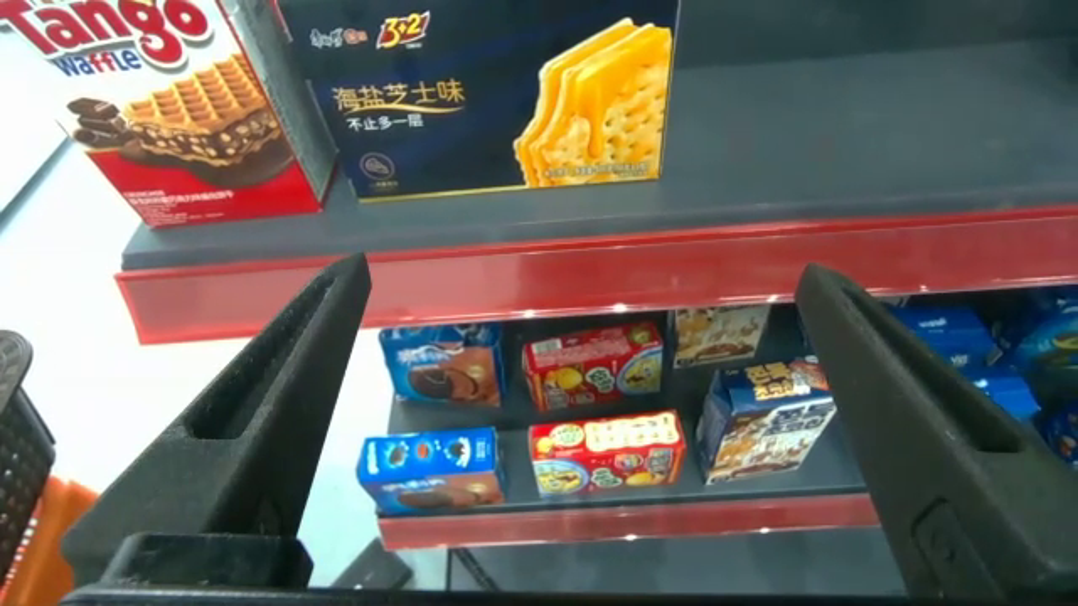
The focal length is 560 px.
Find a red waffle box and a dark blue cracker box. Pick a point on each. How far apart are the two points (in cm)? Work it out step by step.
Red waffle box: pixel (624, 451), depth ≈ 51.3 cm
Dark blue cracker box: pixel (428, 472), depth ≈ 51.4 cm
Offset across the image ≈ 18.2 cm
Depth offset = 51.4 − 51.3 = 0.1 cm
Distance = √(offset across the image² + depth offset²) = √(18.2² + 0.1²) = 18.2 cm
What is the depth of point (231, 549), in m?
0.065
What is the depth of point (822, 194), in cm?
26.8
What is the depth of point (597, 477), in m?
0.537
